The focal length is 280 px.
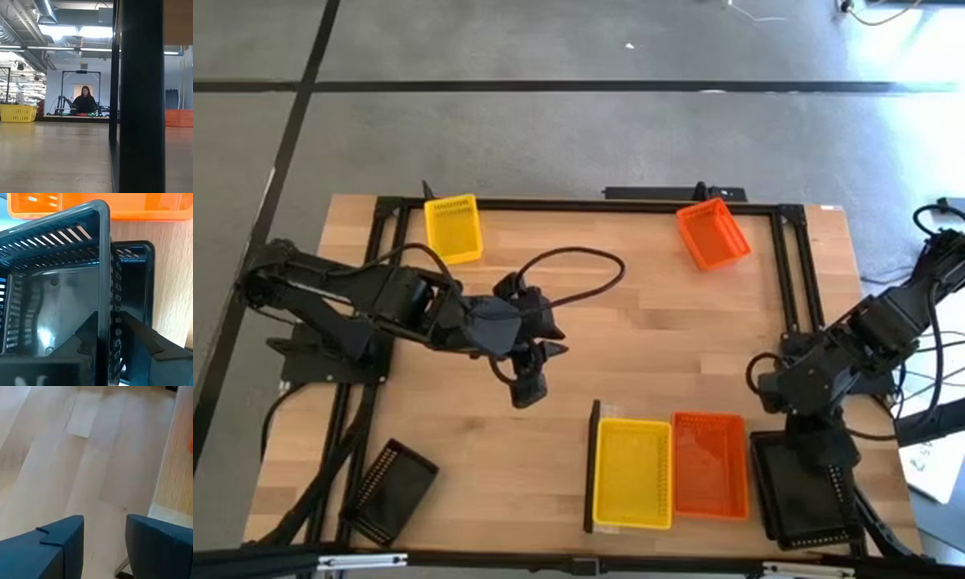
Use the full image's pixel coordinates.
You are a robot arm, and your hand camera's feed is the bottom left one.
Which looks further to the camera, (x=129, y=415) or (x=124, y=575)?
(x=129, y=415)

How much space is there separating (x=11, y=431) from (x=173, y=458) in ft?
1.02

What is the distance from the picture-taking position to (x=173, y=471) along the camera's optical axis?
0.34 meters

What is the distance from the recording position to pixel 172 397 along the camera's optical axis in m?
0.61

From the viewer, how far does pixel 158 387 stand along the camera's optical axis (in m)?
0.62

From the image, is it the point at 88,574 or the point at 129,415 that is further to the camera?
the point at 129,415

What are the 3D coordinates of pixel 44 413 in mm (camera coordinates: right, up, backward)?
(-104, 137, -549)

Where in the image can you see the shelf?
(172,479)

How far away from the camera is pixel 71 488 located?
0.48m

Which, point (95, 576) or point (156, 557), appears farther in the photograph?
point (95, 576)

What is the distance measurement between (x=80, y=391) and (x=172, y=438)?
11.49 inches

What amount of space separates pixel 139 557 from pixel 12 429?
18.83 inches

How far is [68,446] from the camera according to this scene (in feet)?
1.70

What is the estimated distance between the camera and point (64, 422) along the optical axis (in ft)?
1.78

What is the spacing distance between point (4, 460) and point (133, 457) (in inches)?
9.21

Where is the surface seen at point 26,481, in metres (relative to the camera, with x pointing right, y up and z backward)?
(-0.120, 0.002, -0.472)

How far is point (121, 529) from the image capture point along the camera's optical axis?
454mm

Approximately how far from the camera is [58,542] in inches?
2.49
